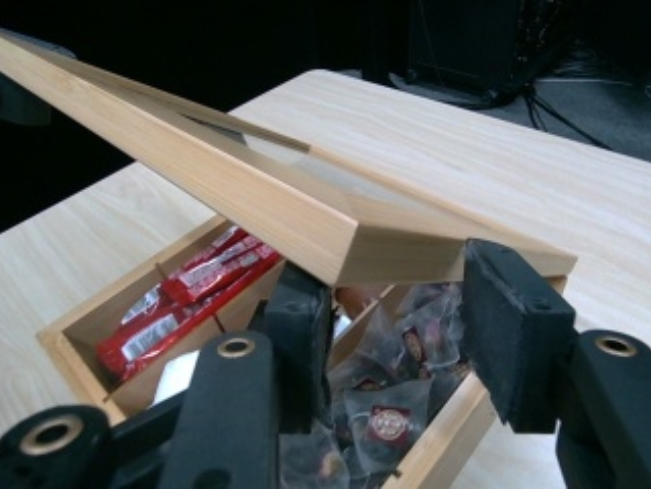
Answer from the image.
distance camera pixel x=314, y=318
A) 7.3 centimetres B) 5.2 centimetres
A
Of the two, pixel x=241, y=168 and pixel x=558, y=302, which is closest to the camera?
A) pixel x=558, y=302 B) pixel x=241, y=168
A
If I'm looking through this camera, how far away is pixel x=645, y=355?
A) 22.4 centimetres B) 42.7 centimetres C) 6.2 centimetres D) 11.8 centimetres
C
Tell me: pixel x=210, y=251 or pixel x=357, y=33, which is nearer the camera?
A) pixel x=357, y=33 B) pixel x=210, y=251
B
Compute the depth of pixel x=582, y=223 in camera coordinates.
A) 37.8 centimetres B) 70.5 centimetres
A
